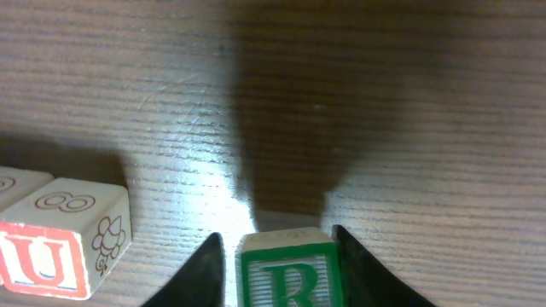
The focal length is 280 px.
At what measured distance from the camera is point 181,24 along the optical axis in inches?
3.56

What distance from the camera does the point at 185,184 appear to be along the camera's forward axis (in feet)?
0.367

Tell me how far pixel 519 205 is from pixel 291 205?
9.0 cm

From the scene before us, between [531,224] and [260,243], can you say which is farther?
[531,224]

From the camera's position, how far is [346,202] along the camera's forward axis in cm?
11.1

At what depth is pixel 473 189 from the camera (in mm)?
106

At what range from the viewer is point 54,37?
0.094 m

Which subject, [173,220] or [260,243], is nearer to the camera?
[260,243]

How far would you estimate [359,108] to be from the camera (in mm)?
98

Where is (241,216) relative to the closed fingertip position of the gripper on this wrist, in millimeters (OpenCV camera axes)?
(-12, -8, 21)

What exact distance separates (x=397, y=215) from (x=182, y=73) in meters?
0.099

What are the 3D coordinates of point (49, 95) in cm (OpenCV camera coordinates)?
(-8.1, -2.1, 10.1)

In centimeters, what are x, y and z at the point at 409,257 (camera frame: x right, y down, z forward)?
(6.1, 4.6, 11.9)

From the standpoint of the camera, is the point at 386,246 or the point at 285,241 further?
the point at 386,246

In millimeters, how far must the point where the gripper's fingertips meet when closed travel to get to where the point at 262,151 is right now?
37

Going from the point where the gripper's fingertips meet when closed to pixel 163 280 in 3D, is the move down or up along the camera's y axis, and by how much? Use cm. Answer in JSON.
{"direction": "down", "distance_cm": 2.7}

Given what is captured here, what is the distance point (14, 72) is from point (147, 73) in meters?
0.049

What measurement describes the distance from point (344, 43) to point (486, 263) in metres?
0.112

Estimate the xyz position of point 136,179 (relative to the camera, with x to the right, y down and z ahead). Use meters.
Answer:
(-0.054, 0.011, 0.112)

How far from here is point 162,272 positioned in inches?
5.09

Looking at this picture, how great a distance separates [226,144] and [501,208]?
11.1 cm

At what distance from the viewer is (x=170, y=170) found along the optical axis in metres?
0.110

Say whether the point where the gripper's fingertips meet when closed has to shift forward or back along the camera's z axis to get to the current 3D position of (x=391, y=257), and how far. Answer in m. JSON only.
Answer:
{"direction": "forward", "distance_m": 0.025}

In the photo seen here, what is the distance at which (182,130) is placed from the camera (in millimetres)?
104

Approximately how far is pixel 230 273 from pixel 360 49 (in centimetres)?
10.7
